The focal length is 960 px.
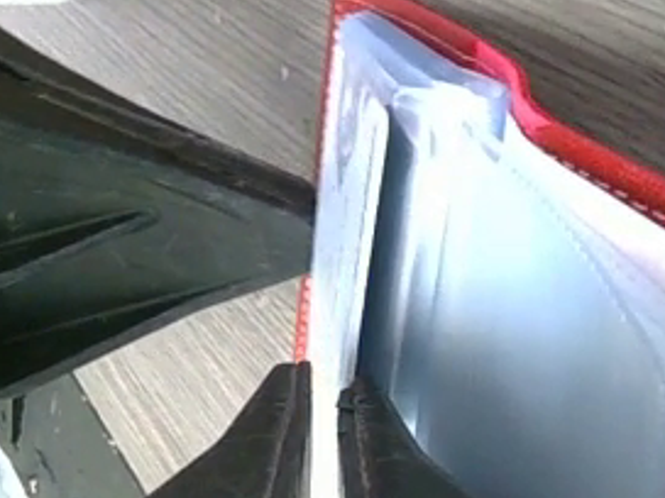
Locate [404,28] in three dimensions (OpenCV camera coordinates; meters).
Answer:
(0.013, -0.040, 0.176)

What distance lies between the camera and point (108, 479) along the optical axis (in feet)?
1.192

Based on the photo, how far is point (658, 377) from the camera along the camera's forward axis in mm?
119

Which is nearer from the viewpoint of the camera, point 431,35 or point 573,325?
point 573,325

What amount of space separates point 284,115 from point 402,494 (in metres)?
0.140

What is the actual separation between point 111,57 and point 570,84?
7.55 inches

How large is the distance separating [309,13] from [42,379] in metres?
0.095

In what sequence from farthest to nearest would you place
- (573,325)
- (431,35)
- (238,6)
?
(238,6), (431,35), (573,325)

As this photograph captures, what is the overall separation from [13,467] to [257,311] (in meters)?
0.284

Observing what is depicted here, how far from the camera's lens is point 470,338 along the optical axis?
0.142 metres

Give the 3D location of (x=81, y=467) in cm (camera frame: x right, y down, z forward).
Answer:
(-10.2, 8.9, 38.6)

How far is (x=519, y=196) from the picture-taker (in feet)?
0.440

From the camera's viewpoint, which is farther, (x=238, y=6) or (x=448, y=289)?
(x=238, y=6)

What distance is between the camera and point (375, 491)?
3.69 inches

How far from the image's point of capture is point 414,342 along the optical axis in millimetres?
151

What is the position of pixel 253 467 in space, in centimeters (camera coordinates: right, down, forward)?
(-0.8, 2.3, 10.1)

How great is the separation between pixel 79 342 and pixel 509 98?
101 mm

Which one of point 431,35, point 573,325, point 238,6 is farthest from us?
point 238,6

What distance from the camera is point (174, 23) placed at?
0.859ft

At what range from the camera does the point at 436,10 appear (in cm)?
17.2

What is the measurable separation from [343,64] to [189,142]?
4.4 centimetres

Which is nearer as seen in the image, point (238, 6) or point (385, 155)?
point (385, 155)

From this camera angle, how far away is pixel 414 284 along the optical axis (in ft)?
0.489
